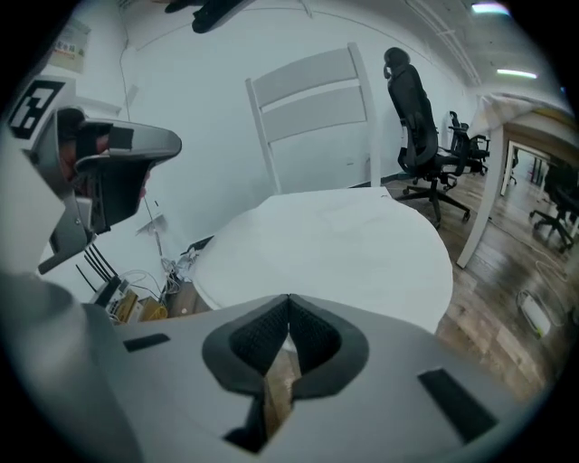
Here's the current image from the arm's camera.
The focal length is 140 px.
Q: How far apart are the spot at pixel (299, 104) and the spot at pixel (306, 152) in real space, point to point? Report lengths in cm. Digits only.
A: 83.8
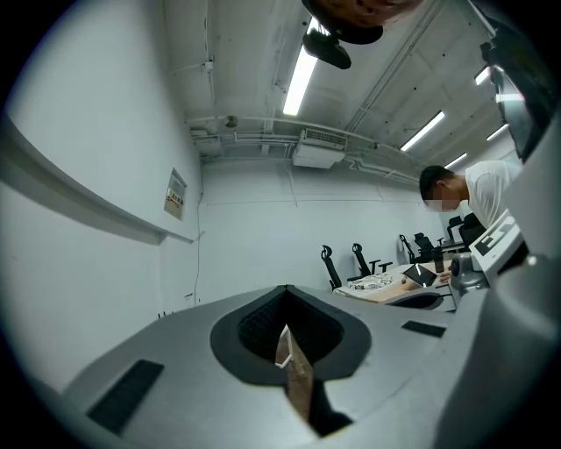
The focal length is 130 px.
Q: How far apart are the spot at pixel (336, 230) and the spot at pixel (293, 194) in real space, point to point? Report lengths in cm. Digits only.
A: 108.6
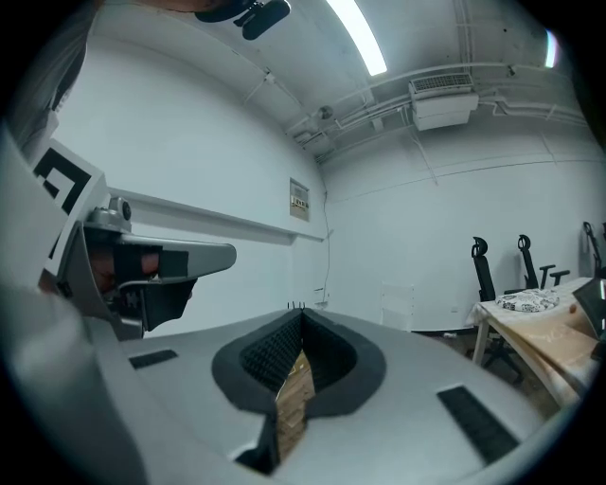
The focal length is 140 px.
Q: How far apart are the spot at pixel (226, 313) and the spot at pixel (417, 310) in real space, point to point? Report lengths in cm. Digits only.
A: 215.8
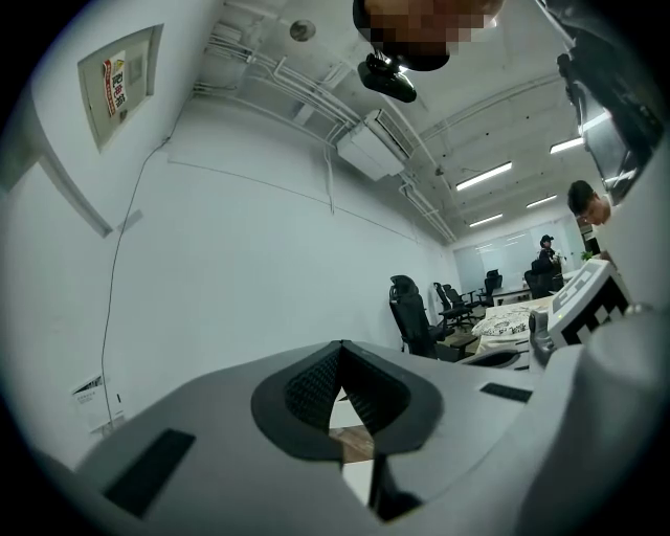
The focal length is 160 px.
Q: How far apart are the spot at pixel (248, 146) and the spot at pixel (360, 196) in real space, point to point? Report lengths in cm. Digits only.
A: 155.3
